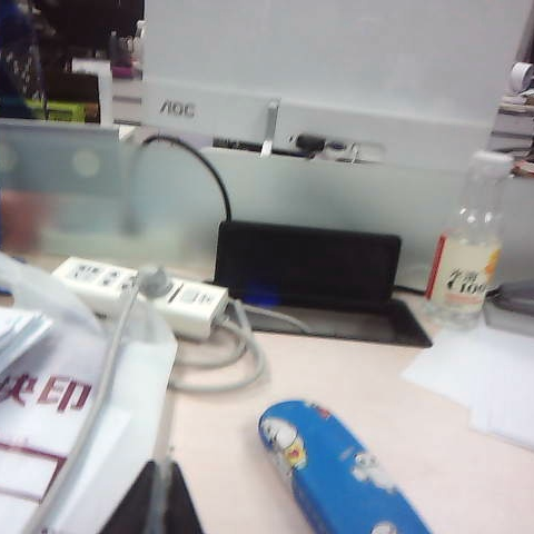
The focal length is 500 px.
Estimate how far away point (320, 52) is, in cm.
74.4
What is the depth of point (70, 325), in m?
0.476
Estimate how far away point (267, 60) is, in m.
0.769
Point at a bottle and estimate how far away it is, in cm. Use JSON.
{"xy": [466, 255], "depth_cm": 56.7}
